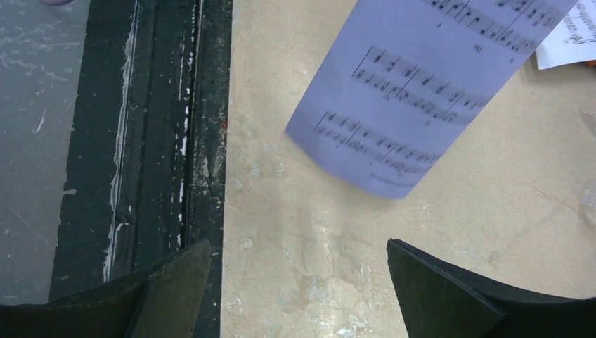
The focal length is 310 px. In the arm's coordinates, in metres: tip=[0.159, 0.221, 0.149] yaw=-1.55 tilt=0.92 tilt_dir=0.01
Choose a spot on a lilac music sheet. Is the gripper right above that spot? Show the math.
Lilac music sheet: pixel (425, 55)
Where the gripper would land: (297, 238)
Offset right in the image ~ 0.072 m
Offset up in the image ~ 0.104 m
Image right, in the arm's axes = (cos(yaw), sin(yaw)) = (cos(-1.55), sin(-1.55)) = (0.021, -1.000)
Image up, in the arm's axes = (-sin(yaw), cos(yaw)) = (1.000, 0.021)
Move = offset right * image right + offset up * image up = 0.072 * (0.021, -1.000) + 0.104 * (1.000, 0.021) = (0.106, -0.070) m
New position = tip + move = (0.159, 0.221) + (0.106, -0.070) = (0.265, 0.151) m
Length of the move = sqrt(0.106**2 + (-0.070)**2) = 0.127 m
Lined up (within 0.02 m)? 0.127 >= 0.02, so no
